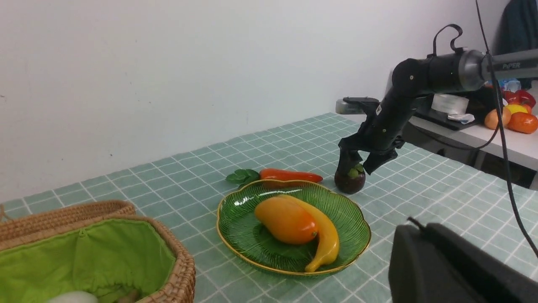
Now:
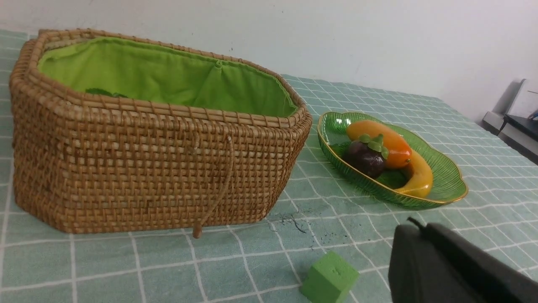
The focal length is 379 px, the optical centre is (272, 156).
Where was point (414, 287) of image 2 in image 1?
on the gripper
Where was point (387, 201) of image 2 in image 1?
[302, 279]
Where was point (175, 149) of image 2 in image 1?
out of view
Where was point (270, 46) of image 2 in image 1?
[151, 136]
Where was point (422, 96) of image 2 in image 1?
[316, 116]
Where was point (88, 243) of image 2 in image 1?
out of view
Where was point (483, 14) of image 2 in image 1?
[341, 30]
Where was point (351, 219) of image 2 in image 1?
out of view
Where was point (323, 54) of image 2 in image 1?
[208, 122]
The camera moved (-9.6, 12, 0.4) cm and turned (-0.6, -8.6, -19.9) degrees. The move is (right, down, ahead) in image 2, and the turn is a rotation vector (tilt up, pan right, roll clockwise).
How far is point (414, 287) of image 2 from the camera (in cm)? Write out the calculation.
Same point in image 1: it moves with the camera, so can't triangulate
Estimated depth ~ 8.7 cm
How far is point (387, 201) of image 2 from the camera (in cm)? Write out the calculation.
Same point in image 1: (302, 279)
Lens distortion: small
Without the rotation = (302, 279) rotated by (0.6, 8.6, 19.9) degrees = (315, 289)
Parallax in y = 289 - 201 = 88 px
Pixels from centre = 289 - 156 = 133 px
Depth = (focal length * move down - pixels from centre * move ahead) / parallax = (379 * 12 - 133 * 0.4) / 88 = (4548 - 53.2) / 88 = 4494.8 / 88 = 51.1 cm
